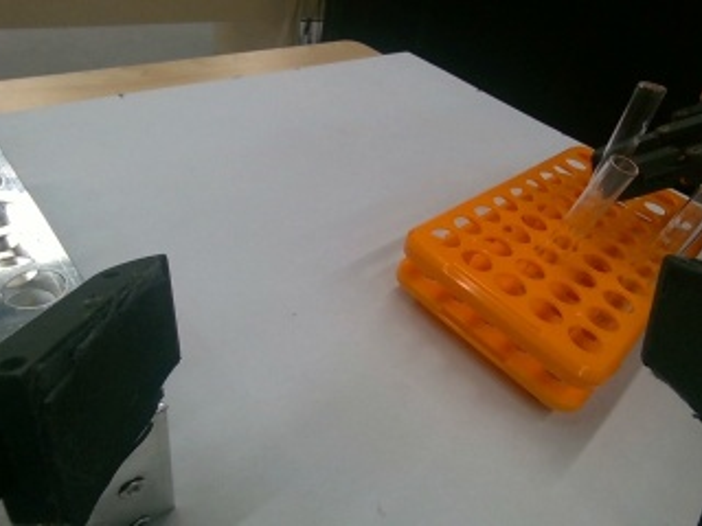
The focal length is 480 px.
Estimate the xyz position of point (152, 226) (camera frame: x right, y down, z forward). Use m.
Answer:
(-0.126, -0.023, 0.304)

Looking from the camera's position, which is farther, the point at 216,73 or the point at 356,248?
the point at 216,73

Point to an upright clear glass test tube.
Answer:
[632,117]

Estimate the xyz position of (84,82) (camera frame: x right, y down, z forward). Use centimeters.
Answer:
(-26.2, -17.8, 47.0)

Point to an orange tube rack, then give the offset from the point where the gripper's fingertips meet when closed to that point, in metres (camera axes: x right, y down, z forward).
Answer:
(521, 288), offset (0.080, 0.012, 0.143)

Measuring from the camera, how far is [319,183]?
377mm

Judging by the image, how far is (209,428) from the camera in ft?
0.70

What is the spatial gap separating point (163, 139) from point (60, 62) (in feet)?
4.52

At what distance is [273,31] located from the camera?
182.2 centimetres

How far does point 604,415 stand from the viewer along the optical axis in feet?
0.85

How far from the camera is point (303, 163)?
39.5 centimetres

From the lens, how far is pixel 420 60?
25.17 inches

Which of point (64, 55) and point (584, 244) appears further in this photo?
point (64, 55)

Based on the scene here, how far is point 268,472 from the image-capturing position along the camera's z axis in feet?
0.67

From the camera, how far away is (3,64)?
134.0 centimetres

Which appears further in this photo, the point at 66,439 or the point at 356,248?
the point at 356,248

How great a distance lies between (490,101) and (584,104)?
658mm

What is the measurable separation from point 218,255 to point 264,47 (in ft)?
6.03

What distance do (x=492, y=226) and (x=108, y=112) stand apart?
0.32 m
